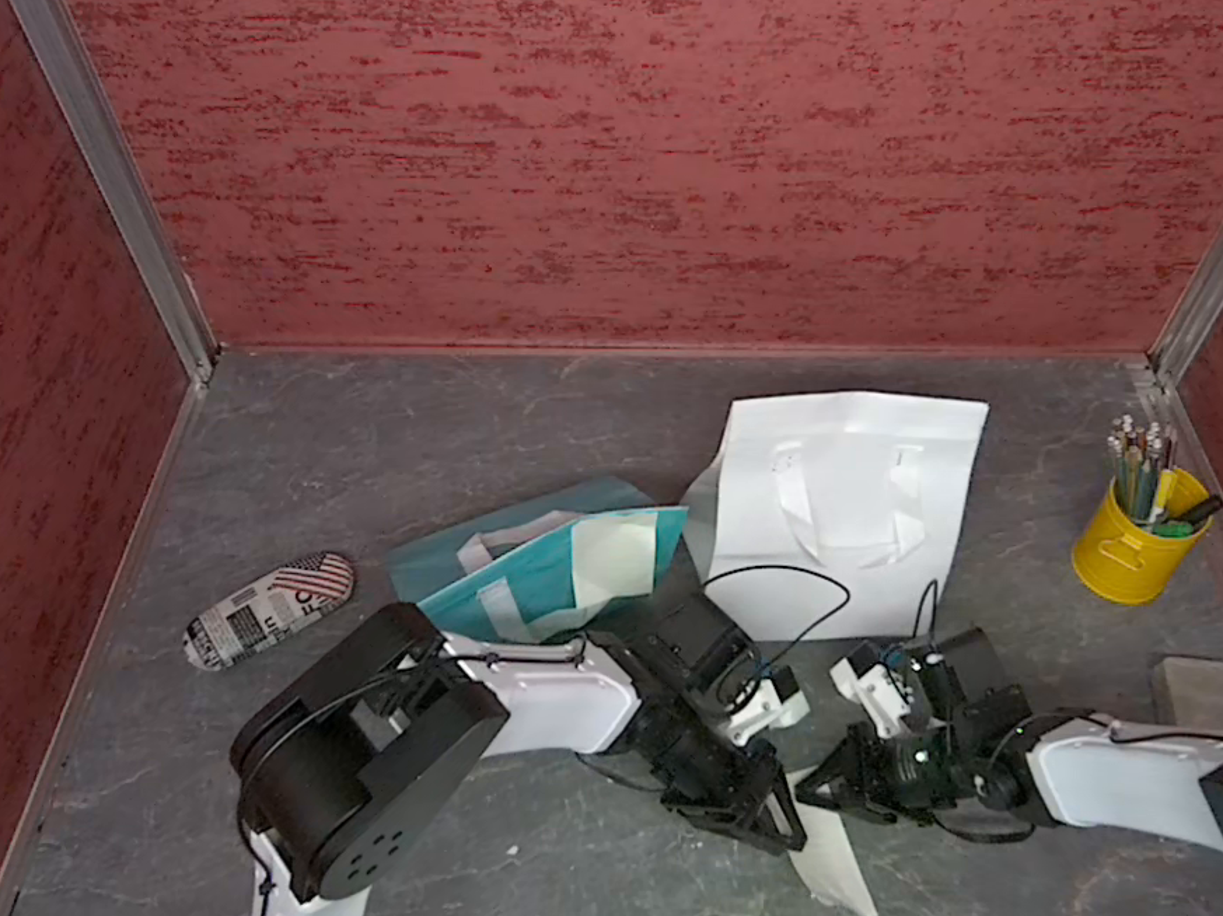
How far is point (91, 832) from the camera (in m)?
0.87
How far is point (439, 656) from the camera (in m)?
0.55
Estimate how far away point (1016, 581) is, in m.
1.04
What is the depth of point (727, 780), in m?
0.80
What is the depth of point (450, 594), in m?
0.76
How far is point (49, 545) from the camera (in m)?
0.96
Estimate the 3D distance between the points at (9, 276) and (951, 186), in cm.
91.7
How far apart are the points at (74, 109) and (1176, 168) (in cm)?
111.5
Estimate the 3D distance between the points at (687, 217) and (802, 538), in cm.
39.7
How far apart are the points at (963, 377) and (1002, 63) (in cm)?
38.2
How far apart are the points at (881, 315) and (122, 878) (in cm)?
96.4
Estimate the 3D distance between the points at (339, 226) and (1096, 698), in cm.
91.9
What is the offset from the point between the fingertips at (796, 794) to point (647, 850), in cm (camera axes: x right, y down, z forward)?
-13.1, 4.0, -2.3
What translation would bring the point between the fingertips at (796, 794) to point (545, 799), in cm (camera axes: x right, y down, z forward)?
-22.1, 0.5, 0.3
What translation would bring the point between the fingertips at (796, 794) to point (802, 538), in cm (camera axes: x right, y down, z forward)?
0.8, -22.4, 1.6
